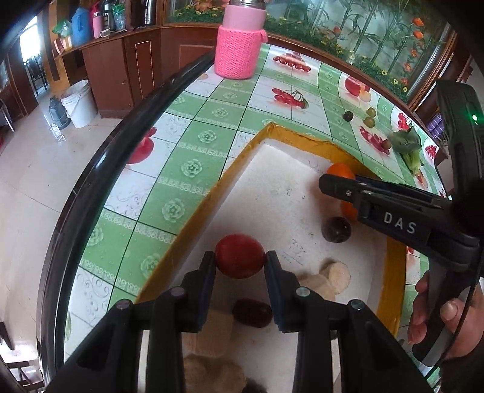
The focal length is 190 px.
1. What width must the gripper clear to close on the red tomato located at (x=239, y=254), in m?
0.029 metres
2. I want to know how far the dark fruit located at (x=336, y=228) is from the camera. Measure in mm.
152 millimetres
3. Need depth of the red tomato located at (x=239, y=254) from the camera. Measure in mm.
103 millimetres
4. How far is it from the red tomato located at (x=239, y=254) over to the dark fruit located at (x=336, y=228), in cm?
10.1 centimetres
